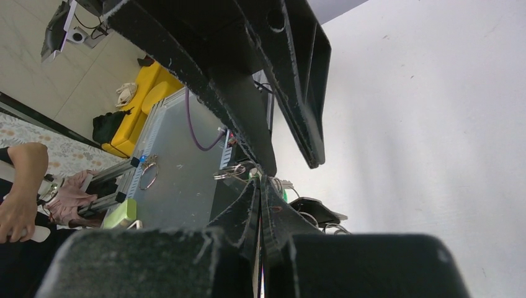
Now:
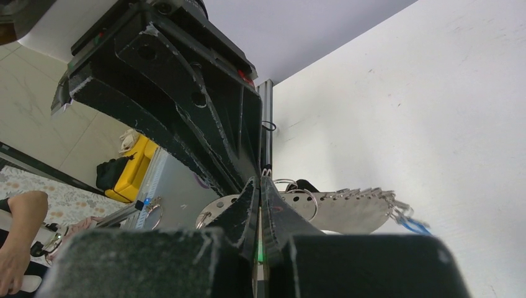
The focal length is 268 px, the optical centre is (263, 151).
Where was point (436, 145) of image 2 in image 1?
[446, 123]
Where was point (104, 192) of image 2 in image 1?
[101, 146]
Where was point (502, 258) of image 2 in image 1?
[498, 243]
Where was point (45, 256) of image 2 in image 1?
[42, 205]
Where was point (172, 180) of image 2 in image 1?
[168, 139]
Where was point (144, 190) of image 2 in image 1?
[140, 147]
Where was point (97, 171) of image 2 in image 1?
[93, 123]
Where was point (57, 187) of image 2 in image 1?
[53, 137]
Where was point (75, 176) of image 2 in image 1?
[71, 128]
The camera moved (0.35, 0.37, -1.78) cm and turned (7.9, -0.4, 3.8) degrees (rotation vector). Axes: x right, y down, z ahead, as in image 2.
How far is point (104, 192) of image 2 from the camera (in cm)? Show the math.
Match in image 1: (101, 146)
Lens distortion: small
Without the rotation = (101, 146) rotated by (-7.9, 0.4, -3.8) degrees = (103, 194)
Parallax in y = 194 - 192 = 2 px, too small to triangulate
Depth by eye ≈ 239.3 cm
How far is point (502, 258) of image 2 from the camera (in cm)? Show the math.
Match in image 1: (498, 243)
Lens distortion: small
Without the rotation = (498, 243) rotated by (-7.9, 0.4, -3.8) degrees = (522, 270)
Parallax in x = 522 - 502 = 20 px
Pixels from centre = 522 - 263 = 259 px
Depth = (focal length * move right - pixels from centre * move ahead) / parallax = (268 * 0.35 - 259 * (-1.78)) / 20 = (93.8 - (-461.02)) / 20 = 554.82 / 20 = 27.7 cm
